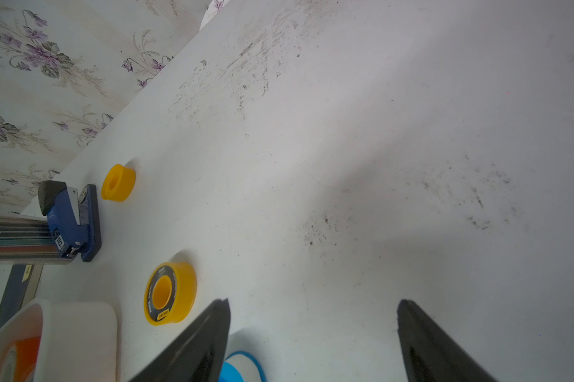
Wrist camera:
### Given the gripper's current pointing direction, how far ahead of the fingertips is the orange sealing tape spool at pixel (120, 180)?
23.4cm

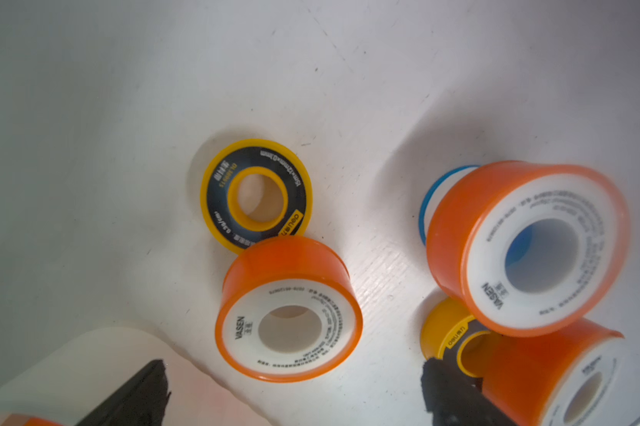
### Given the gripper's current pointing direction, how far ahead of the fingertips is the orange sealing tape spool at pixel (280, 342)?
3.0cm

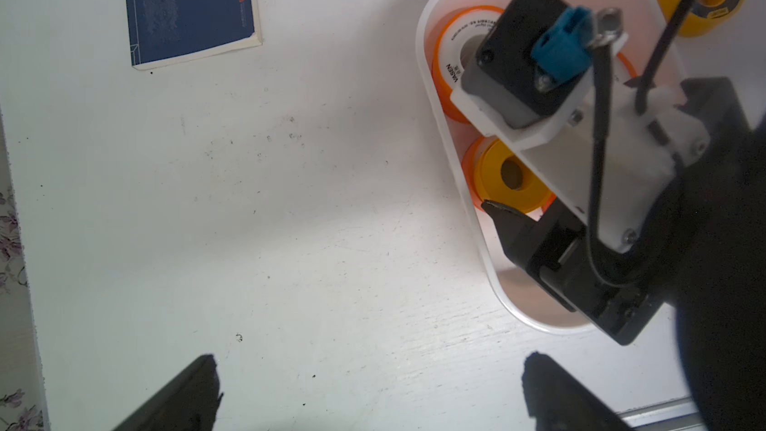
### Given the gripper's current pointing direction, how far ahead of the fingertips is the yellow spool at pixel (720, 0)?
22.8cm

